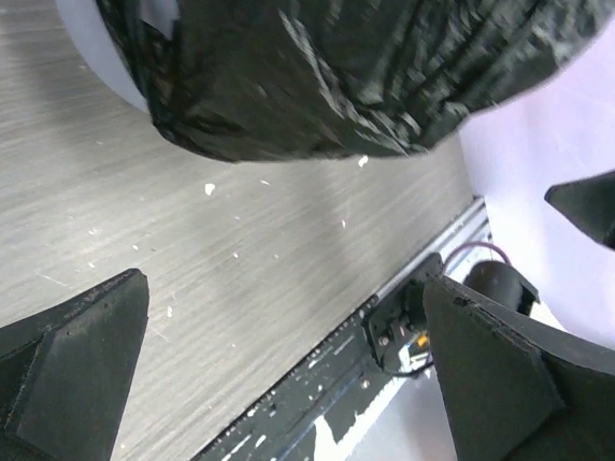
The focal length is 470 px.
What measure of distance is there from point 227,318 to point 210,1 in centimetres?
27.5

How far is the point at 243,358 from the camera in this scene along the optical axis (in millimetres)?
411

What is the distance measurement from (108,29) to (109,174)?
12.1 centimetres

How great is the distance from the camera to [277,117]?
193 millimetres

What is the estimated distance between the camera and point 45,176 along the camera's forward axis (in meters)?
0.29

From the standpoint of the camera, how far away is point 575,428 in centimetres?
7.2

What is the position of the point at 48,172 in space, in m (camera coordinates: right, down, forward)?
(-0.169, -0.038, 0.295)

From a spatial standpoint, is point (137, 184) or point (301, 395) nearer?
point (137, 184)

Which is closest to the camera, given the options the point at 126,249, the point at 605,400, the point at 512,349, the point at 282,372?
the point at 605,400

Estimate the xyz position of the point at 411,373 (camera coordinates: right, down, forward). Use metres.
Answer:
(0.134, 0.185, 0.606)

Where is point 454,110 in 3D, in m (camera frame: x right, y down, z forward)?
(0.059, -0.049, 0.188)

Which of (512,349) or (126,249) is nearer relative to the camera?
(512,349)

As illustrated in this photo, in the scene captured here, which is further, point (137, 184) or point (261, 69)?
point (137, 184)

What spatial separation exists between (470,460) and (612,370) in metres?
0.05

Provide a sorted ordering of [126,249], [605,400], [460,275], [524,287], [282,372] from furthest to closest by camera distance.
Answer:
1. [460,275]
2. [524,287]
3. [282,372]
4. [126,249]
5. [605,400]

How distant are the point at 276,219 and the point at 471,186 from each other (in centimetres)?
50.7

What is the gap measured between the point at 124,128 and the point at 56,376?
0.28 metres

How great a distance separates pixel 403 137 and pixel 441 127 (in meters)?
0.02

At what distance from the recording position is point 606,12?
0.18 m

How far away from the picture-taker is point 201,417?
376 mm

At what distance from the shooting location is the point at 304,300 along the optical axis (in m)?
0.47

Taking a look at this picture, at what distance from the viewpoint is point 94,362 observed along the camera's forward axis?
4.20 inches

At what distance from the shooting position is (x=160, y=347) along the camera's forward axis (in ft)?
1.15
